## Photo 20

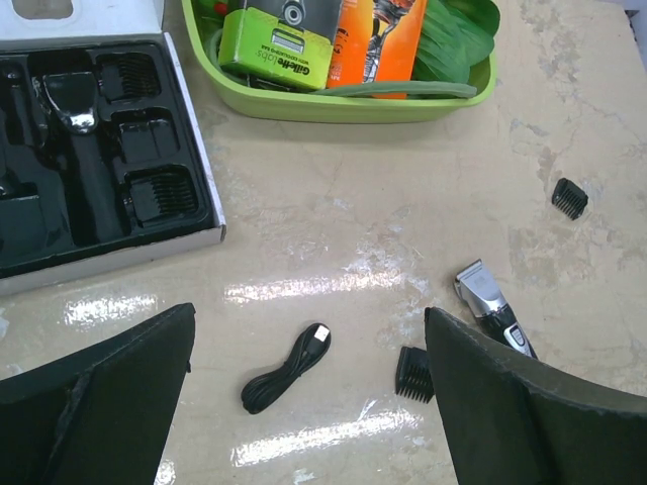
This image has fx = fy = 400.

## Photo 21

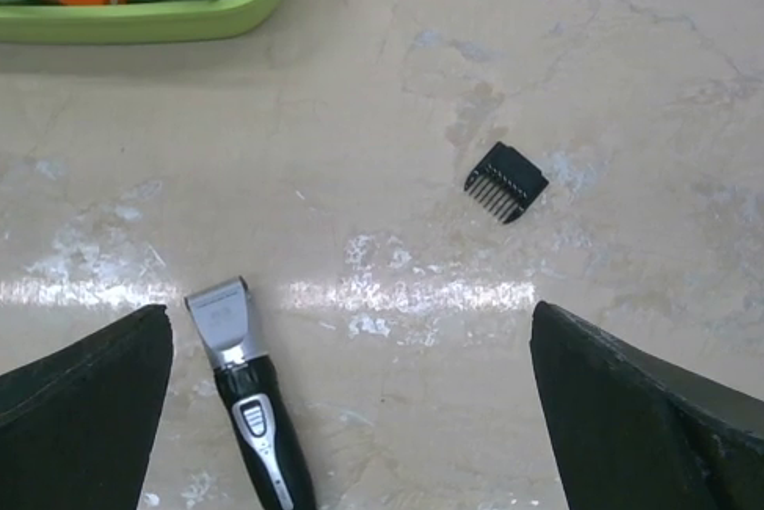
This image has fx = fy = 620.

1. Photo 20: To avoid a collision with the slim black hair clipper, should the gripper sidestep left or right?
left
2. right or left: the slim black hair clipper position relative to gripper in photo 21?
left
